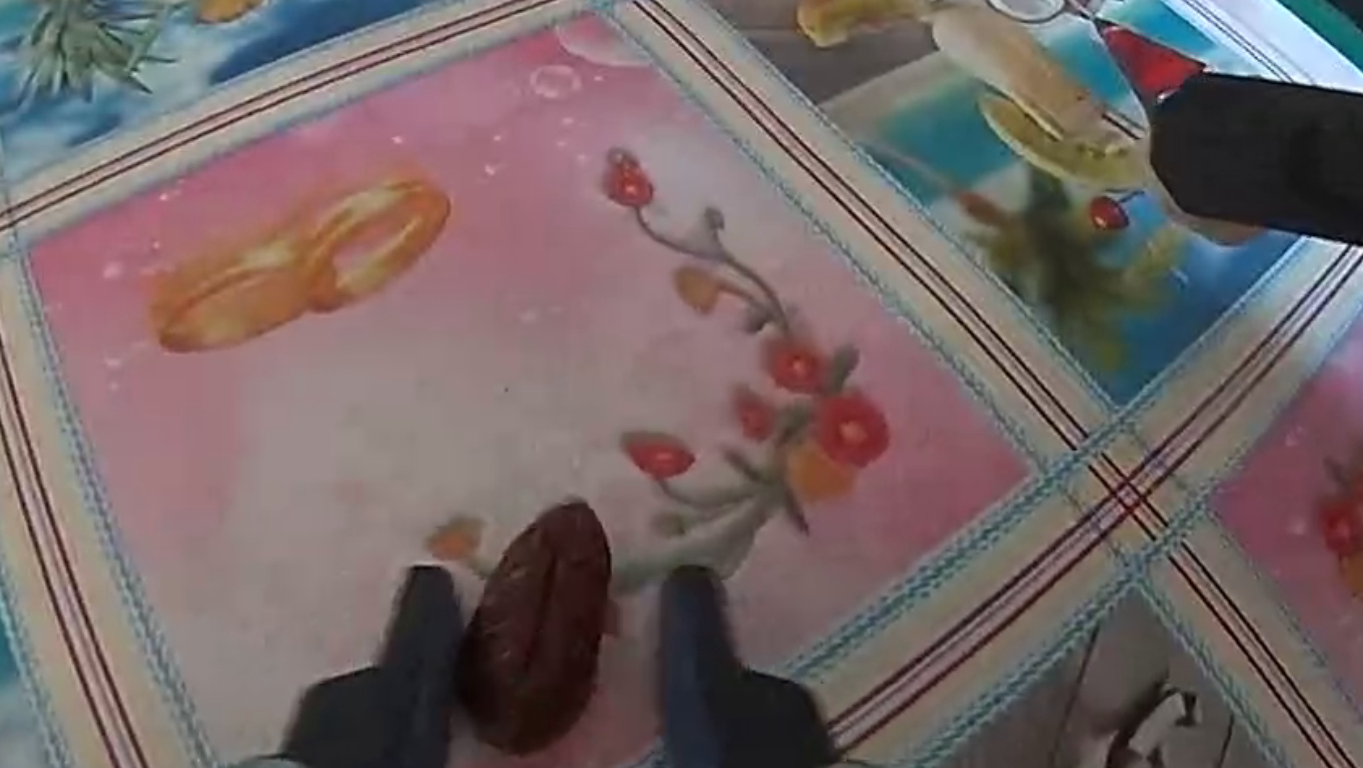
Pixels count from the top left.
Length of the dark red date at (539, 650)? Use cm.
Probably 3.2 cm.
Can you tell whether the dark red date at (539, 650) is broader than 3 cm? (Y/N)
N
Please tell me the depth of the dark red date at (539, 650) as seen from the camera. Use cm.
Roughly 11.0 cm from the viewpoint.
